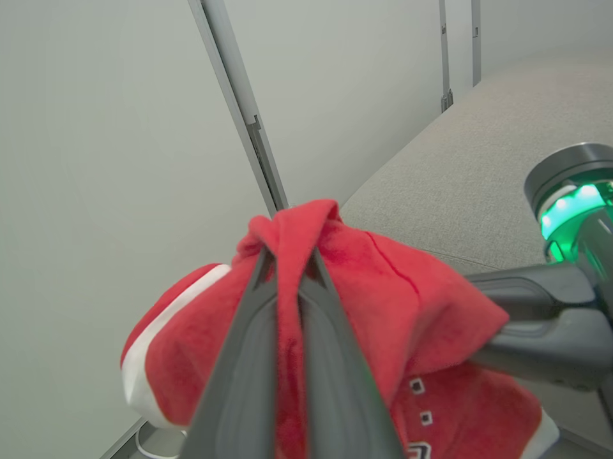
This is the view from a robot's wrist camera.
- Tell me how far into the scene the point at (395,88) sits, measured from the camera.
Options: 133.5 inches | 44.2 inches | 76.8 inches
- 44.2 inches
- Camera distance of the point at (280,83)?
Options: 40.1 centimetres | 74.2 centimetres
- 74.2 centimetres
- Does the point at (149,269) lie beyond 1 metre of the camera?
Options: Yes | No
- No
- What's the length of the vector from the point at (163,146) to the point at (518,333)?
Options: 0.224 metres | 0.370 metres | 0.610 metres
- 0.610 metres
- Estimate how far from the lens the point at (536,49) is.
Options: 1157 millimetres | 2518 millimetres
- 1157 millimetres
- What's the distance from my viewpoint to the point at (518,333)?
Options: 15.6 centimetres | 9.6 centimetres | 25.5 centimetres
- 9.6 centimetres
